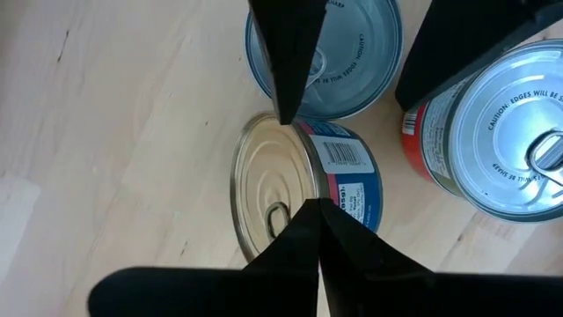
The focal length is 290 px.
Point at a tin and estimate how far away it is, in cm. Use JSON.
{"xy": [302, 161], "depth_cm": 11.8}
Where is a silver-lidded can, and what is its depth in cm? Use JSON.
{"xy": [491, 145], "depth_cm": 13.7}
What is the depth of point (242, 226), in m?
0.148
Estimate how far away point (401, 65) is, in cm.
18.7
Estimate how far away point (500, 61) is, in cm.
12.7
